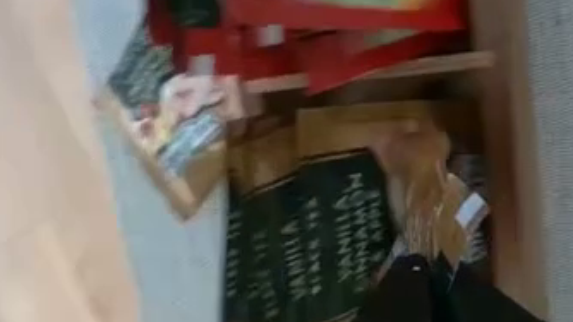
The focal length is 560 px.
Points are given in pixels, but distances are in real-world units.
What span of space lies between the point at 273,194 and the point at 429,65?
4.7cm

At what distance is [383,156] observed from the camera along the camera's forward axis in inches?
5.26

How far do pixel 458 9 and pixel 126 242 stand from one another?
0.203m

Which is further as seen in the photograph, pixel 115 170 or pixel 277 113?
pixel 115 170

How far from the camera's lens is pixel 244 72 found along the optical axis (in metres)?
0.127

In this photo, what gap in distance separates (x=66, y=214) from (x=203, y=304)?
0.288ft

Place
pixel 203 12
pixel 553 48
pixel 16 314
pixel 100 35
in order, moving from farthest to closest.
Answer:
pixel 16 314 > pixel 100 35 > pixel 553 48 > pixel 203 12

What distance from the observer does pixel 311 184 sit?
0.430 ft

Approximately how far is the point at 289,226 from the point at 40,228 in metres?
0.219

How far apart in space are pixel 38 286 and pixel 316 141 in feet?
0.809

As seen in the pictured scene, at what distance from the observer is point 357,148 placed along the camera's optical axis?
0.133 metres

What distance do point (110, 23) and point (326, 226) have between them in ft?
0.534

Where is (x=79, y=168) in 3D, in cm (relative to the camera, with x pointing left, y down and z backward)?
(9.7, 0.4, -28.2)

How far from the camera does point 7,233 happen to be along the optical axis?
1.061 feet

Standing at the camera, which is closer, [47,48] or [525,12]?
[525,12]

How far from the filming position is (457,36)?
0.431ft

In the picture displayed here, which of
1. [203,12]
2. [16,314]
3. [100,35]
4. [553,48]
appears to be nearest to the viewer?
[203,12]

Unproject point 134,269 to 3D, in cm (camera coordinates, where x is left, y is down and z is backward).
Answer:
(7.2, 5.3, -27.9)

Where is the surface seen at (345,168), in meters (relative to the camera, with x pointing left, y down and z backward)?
(-0.015, 0.002, -0.133)

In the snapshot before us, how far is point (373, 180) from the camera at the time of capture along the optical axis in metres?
0.133

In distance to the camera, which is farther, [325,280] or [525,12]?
[525,12]

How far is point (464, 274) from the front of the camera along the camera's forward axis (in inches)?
3.51

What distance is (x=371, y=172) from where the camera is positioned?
133 millimetres
